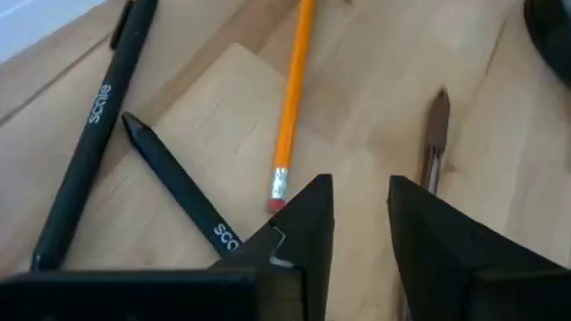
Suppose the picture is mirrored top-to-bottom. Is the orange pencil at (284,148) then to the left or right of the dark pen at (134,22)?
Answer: Right
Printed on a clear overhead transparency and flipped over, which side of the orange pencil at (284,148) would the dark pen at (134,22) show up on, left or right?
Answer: Right
